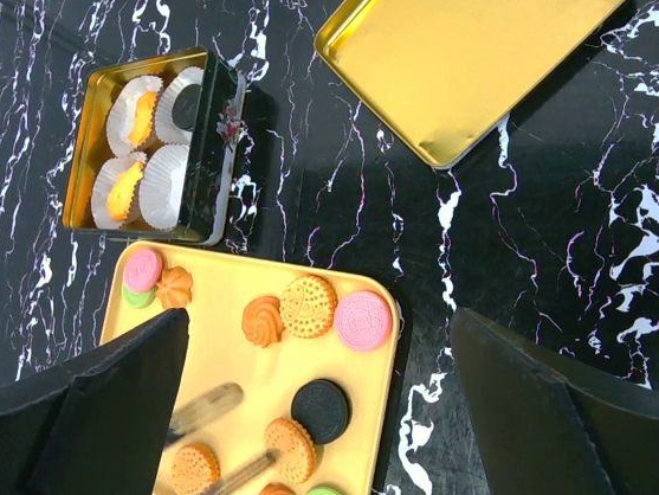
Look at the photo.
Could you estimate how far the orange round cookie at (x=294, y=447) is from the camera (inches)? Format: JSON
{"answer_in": 13.0}
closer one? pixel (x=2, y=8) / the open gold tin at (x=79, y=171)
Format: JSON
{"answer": "open gold tin at (x=79, y=171)"}
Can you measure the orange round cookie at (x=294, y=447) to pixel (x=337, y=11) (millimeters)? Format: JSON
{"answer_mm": 349}
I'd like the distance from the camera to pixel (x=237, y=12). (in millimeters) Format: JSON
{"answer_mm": 469}
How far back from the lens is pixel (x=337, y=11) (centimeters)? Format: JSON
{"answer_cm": 39.2}
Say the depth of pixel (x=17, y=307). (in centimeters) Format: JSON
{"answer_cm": 56.6}
